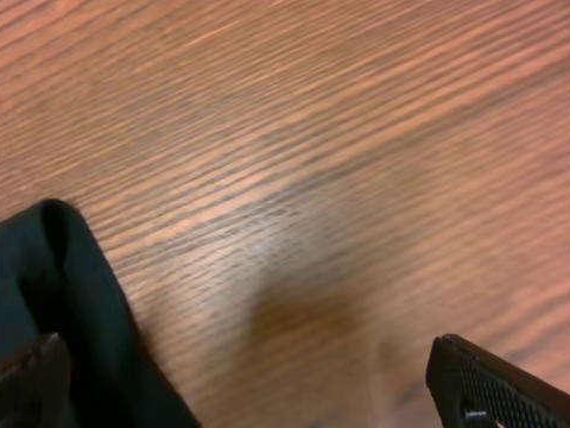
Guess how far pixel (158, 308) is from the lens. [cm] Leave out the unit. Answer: 15.5
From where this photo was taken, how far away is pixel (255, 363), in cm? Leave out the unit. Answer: 15.2
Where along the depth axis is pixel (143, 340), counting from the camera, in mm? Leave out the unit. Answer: 152
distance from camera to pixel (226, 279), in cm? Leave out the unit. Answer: 15.7
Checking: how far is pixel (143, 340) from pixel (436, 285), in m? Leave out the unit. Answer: 0.120
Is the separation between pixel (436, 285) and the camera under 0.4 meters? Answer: yes
